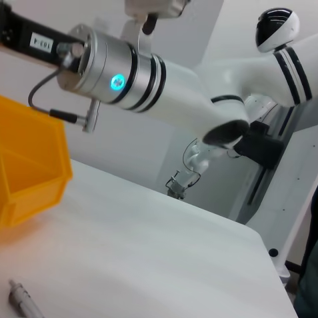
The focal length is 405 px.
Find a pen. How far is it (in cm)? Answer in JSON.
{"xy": [26, 302], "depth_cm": 31.5}
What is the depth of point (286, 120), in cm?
189.1
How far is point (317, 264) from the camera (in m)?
1.359
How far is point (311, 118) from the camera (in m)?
1.823
